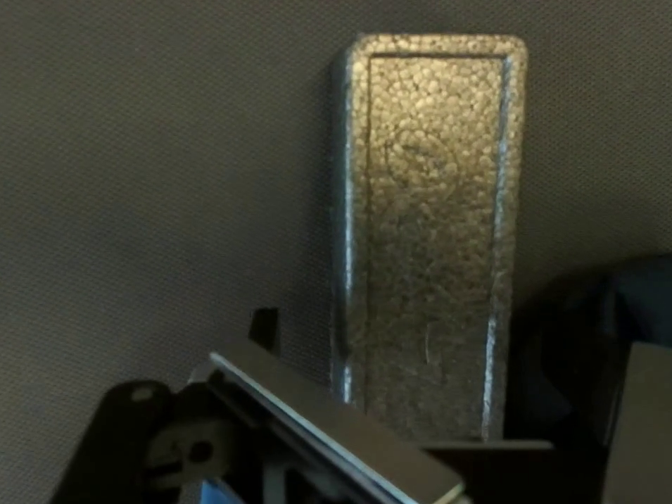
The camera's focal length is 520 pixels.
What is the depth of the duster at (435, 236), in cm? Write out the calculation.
Real size ≈ 4.9 cm
Opposite edges: (335, 233), (515, 240)
Size in the image = √((515 − 335)² + (240 − 233)²) = 180 px
Distance = focal length × real size / size in the image = 520 × 4.9 / 180 = 14.2 cm
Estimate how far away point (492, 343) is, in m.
0.148
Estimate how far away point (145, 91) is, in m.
0.147
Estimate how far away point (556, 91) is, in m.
0.157
